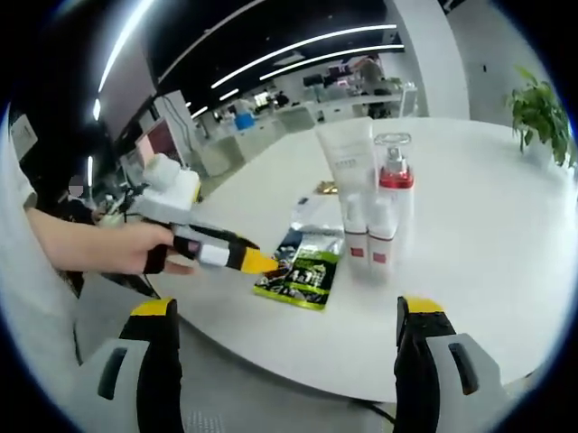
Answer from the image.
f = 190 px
more distant of the spot at pixel (170, 77) / the spot at pixel (217, 120): The spot at pixel (217, 120)
the spot at pixel (163, 235) distance from viewpoint: 18.4 centimetres
the spot at pixel (411, 344) camera range: 5.5 centimetres
the spot at pixel (211, 135)–the spot at pixel (163, 235) distance: 379.6 centimetres
the spot at pixel (303, 154) depth value: 72.9 centimetres
range to the spot at pixel (211, 135): 334.1 centimetres
the spot at pixel (433, 218) range from camera: 25.4 centimetres
